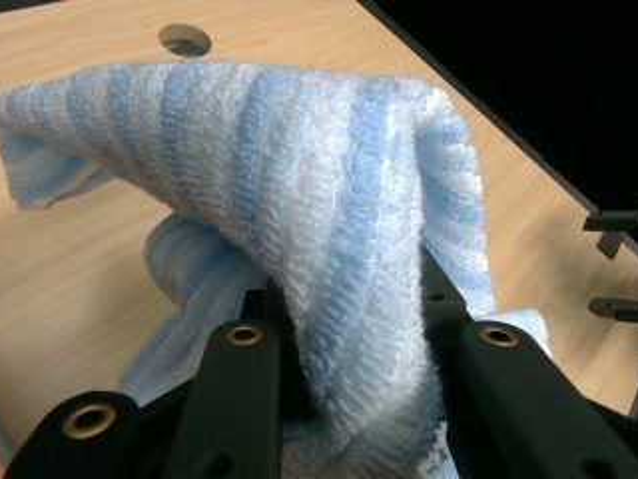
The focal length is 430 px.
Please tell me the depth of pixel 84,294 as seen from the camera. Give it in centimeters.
Looks like 27.2 centimeters.
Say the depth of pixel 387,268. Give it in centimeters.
Roughly 7.4 centimeters.
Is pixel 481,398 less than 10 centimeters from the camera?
yes
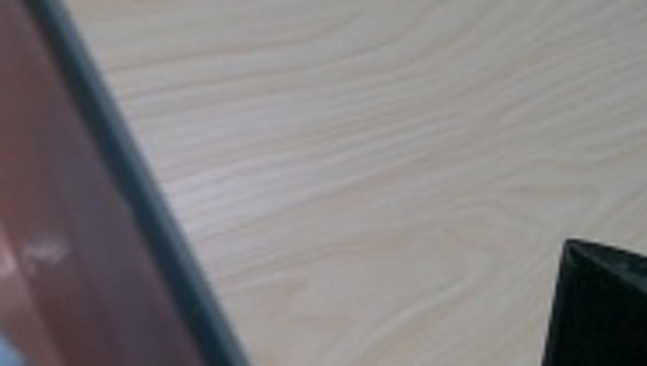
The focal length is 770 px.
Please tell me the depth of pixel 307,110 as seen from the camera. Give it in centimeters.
Looks like 36.1 centimeters.
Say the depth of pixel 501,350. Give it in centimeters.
Roughly 34.9 centimeters.
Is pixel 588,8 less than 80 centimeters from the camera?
yes
